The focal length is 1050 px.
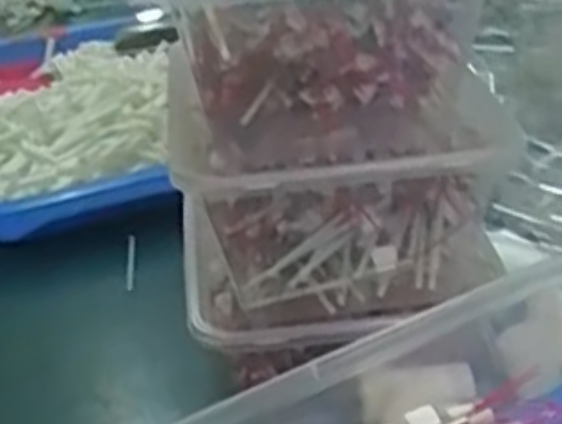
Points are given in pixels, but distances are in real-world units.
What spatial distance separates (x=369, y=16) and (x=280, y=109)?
0.046m

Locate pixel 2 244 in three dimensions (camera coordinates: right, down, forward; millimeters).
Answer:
(-147, 18, 574)

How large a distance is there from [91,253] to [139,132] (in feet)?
0.365

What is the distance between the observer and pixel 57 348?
1.700ft

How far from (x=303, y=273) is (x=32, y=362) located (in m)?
0.196

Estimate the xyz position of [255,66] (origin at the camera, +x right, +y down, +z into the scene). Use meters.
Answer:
(-0.009, -0.051, 0.373)

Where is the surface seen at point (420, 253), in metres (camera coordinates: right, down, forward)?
(0.051, 0.015, 0.379)

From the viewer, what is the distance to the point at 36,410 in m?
0.499

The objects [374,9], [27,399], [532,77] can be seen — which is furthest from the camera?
[532,77]

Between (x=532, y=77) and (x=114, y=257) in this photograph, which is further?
(x=532, y=77)

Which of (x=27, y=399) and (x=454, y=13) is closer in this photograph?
(x=454, y=13)

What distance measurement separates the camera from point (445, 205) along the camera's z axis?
0.399 m

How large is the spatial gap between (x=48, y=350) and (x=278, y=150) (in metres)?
0.186

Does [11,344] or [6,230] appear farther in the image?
[6,230]

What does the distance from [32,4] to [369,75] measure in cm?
76.8

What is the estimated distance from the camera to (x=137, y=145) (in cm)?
64.6

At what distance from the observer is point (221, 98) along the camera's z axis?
1.268 ft

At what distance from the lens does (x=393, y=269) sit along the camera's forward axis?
1.228ft

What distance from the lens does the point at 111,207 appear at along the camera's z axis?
0.599 meters

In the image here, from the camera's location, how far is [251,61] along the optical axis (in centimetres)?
37.2

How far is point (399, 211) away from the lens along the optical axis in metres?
0.398

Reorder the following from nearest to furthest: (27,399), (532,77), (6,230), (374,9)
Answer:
(374,9)
(27,399)
(6,230)
(532,77)

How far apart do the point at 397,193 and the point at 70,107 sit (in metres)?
0.351
